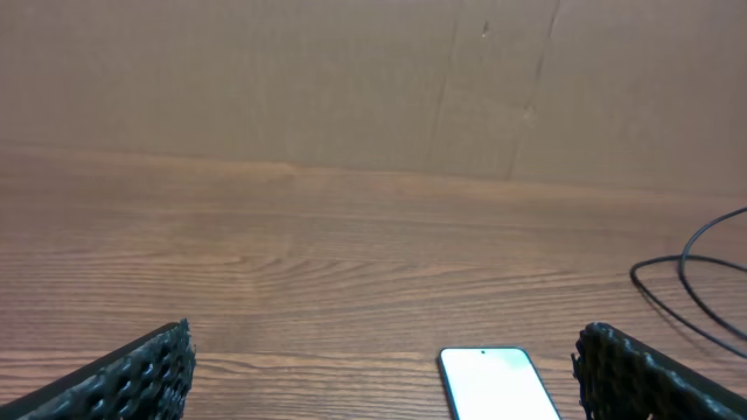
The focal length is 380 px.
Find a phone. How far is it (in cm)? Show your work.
Position in the image: (496, 390)
Edges: (445, 383), (542, 383)
Size in the image = 542 - 445 = 97 px
Actual size: about 7.5 cm
Depth = focal length * actual size / size in the image = 380 * 7.5 / 97 = 29.4 cm
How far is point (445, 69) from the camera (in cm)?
56.9
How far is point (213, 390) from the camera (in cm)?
26.1
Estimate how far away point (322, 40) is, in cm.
53.6
